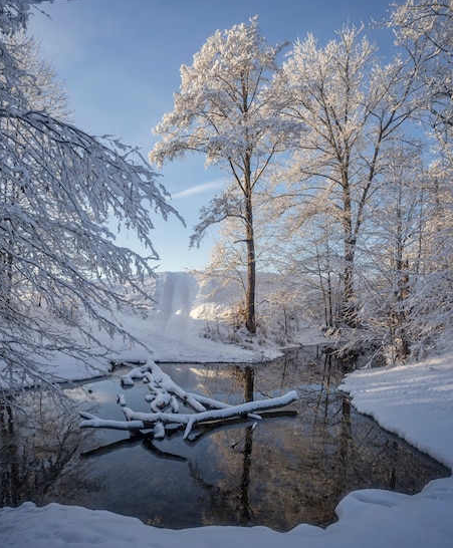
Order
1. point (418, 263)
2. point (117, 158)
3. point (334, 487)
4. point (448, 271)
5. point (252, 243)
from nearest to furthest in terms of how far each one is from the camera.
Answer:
point (117, 158)
point (334, 487)
point (448, 271)
point (418, 263)
point (252, 243)

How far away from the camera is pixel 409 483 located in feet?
16.1

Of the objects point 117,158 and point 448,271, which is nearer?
point 117,158

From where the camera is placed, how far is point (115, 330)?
3603 mm

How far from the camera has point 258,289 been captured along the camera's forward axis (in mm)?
19168

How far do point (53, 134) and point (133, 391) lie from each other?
7777mm

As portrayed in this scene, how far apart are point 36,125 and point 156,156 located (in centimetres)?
1261

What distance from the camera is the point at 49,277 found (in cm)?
325

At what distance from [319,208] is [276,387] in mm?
8744

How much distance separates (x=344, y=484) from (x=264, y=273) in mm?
17631

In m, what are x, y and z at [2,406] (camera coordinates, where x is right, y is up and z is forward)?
(-5.67, -3.35, 7.89)

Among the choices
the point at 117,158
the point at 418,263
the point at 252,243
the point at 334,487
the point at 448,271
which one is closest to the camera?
the point at 117,158

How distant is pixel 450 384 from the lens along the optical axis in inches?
300

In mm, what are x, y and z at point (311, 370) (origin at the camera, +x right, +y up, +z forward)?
(3177, -3606, 12119)

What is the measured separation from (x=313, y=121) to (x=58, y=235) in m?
14.7

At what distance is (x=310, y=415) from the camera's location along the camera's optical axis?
25.4ft

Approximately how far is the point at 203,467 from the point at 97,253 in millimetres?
4136

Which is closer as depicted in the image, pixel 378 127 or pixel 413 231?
pixel 413 231

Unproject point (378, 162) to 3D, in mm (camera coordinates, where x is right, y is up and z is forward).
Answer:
(6409, 4773, 13496)

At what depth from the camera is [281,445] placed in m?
6.15

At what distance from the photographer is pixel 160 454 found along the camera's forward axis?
5.81 metres

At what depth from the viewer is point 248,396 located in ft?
29.5

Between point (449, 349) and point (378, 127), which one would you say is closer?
point (449, 349)
